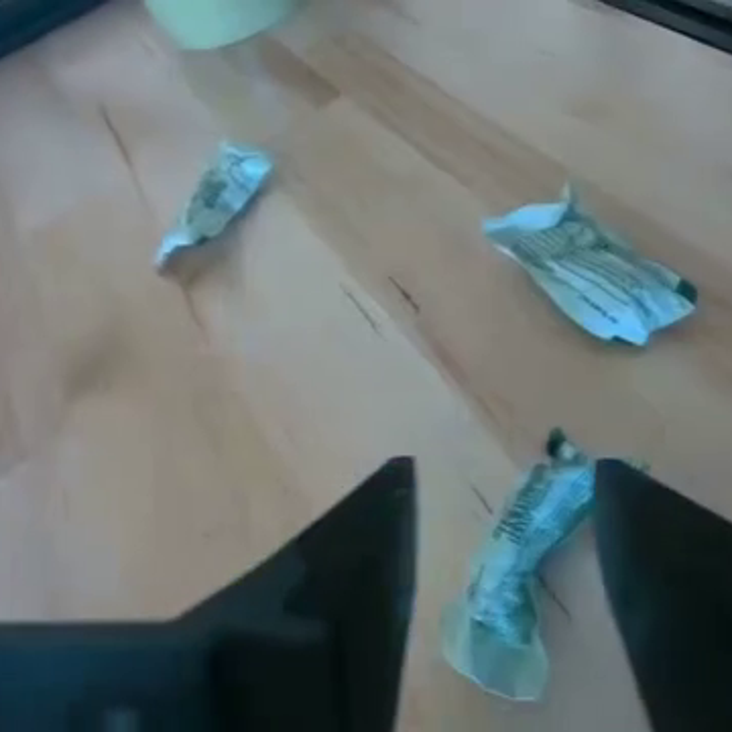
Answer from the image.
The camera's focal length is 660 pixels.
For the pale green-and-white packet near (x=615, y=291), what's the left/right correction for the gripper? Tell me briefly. 1.1 inches to the right or so.
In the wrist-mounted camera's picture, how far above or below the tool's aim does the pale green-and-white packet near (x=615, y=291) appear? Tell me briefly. You need 0.8 inches up.
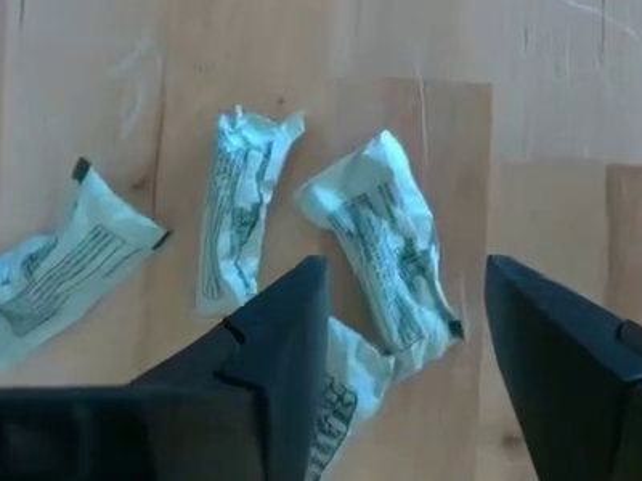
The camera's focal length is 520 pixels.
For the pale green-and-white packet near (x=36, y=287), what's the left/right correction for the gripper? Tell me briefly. 3.7 inches to the left or so.
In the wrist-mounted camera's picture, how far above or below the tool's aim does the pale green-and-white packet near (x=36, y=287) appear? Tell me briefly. You need 0.5 inches down.
